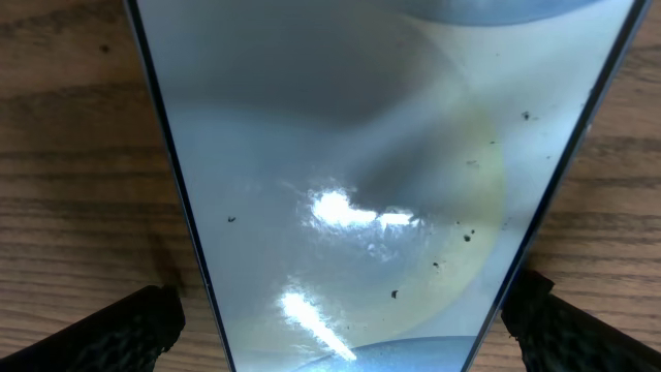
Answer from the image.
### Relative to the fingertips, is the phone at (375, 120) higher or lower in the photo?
higher

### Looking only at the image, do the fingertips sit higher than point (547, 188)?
no

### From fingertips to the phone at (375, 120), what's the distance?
2.2 inches

